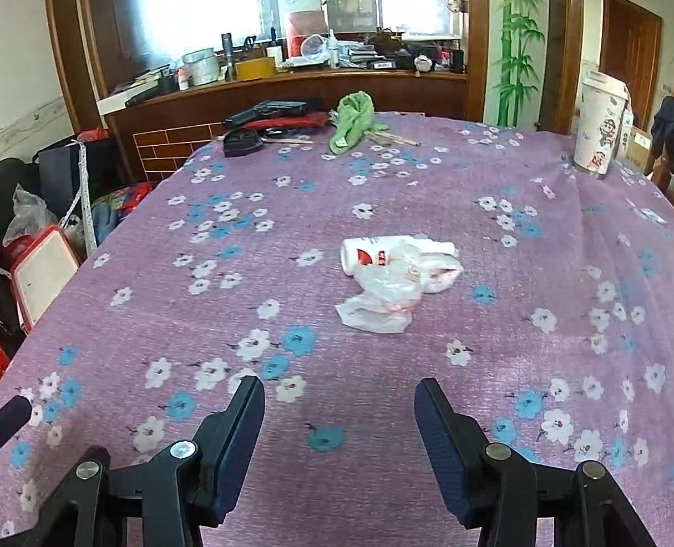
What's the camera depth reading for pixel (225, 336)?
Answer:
24.4 cm
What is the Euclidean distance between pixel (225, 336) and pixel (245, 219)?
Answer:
16.7 cm
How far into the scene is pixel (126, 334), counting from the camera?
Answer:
25.0 cm
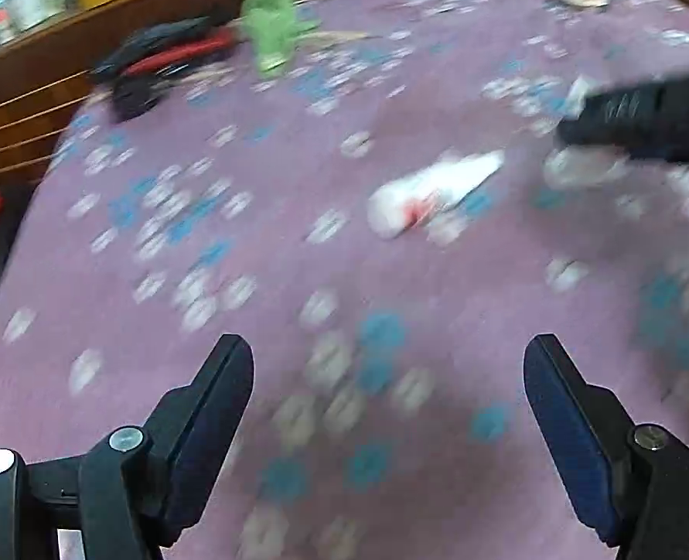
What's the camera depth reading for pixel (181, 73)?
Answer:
52.7 cm
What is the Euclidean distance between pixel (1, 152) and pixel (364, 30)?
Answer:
89.5 cm
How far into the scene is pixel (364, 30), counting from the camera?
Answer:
54.6 cm
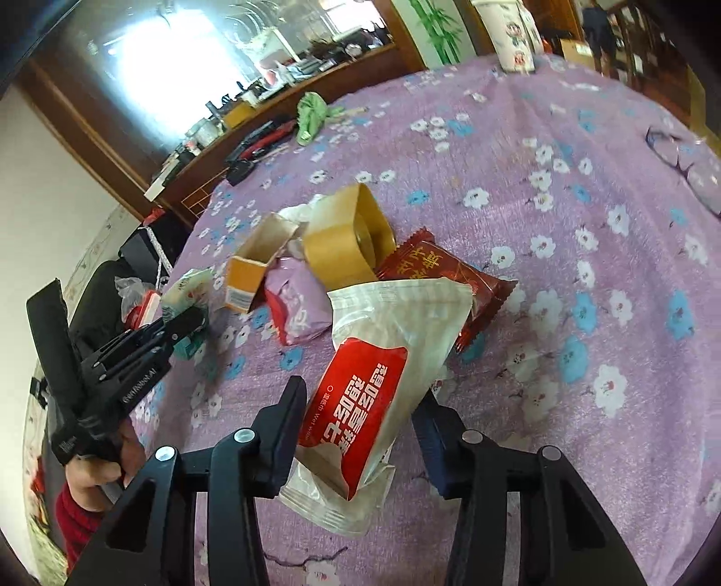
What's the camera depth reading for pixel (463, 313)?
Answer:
10.2 cm
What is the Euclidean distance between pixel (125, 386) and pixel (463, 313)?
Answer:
19.5 cm
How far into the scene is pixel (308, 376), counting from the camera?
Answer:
18.0 cm
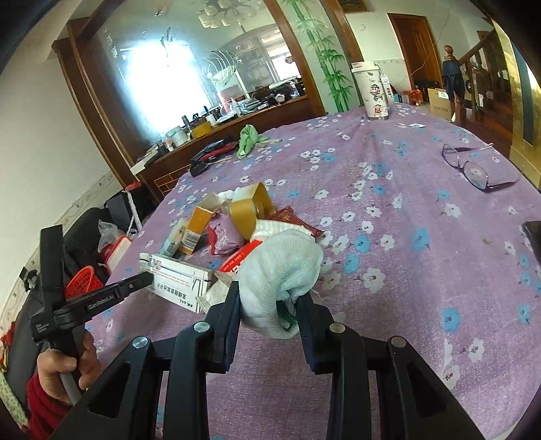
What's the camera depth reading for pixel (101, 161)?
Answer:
131.8 cm
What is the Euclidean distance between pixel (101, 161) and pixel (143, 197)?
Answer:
70.9 cm
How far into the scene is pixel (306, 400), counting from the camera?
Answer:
11.4 cm
